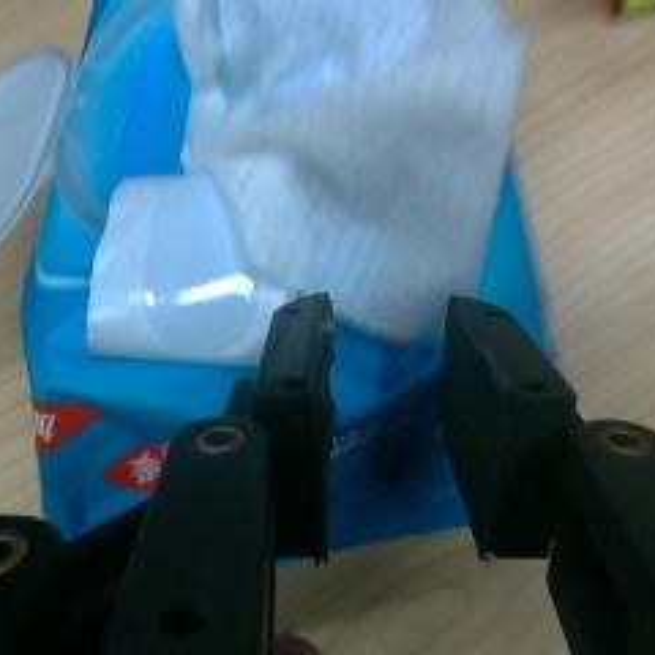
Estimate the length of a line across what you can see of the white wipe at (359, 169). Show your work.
True size ≈ 6.9 cm
Edges: (192, 169), (503, 169)
Size in the image = 503 - 192 = 311 px
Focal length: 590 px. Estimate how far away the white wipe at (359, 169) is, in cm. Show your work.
Distance from the camera = focal length * true size / size in the image = 590 * 6.9 / 311 = 13.1 cm
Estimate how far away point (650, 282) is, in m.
0.170
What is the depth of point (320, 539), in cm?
8.2
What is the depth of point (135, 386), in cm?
12.0
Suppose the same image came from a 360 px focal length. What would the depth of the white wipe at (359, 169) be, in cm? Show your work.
Distance from the camera = focal length * true size / size in the image = 360 * 6.9 / 311 = 8.0 cm
